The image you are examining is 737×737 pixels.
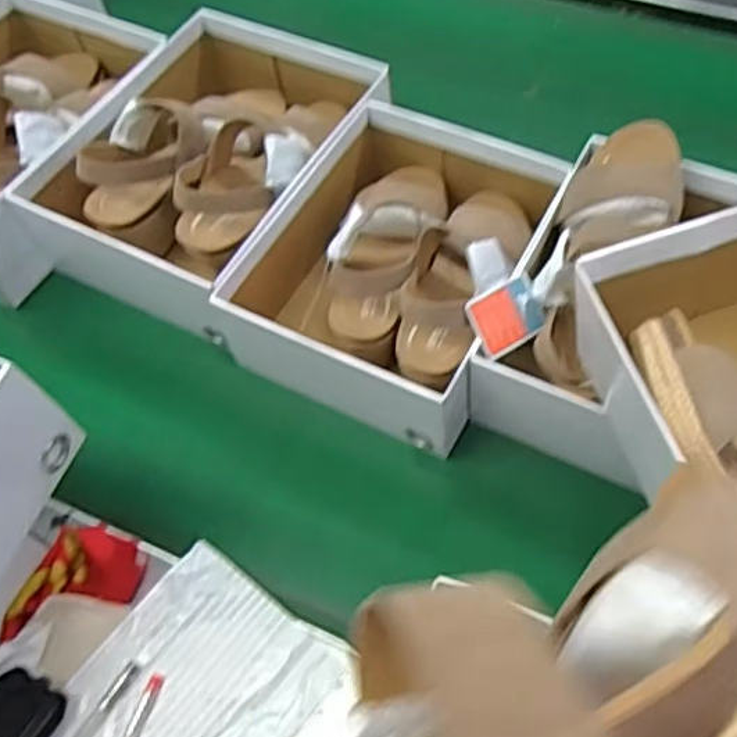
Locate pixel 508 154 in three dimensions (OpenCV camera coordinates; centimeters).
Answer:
(12.9, -19.7, 69.7)

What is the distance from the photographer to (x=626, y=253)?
47.6 centimetres

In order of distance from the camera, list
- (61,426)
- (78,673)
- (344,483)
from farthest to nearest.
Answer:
(344,483), (78,673), (61,426)

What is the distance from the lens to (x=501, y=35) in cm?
94.4

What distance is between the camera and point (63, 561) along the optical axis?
1.953 feet

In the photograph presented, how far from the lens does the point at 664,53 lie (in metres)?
0.888

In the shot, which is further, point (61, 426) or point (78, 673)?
point (78, 673)

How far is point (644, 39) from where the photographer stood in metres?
0.905

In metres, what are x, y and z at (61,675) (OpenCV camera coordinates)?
(-0.215, 0.215, 0.578)

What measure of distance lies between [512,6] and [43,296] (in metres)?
0.667

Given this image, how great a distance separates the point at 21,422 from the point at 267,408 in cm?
24.5

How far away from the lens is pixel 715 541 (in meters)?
0.243

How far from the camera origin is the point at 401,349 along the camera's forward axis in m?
0.623

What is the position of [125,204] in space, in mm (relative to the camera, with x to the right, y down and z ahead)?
(-223, -152, 726)

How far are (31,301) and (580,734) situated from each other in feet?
2.339

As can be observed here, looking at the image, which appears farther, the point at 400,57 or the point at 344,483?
the point at 400,57

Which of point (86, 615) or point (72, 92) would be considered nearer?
point (86, 615)

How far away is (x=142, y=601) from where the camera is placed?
605 mm

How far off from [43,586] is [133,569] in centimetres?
6.1

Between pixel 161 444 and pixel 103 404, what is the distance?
7.4cm

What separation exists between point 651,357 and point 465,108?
540 millimetres

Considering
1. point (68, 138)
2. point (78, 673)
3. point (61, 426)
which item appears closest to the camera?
point (61, 426)

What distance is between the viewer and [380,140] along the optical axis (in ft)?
2.546
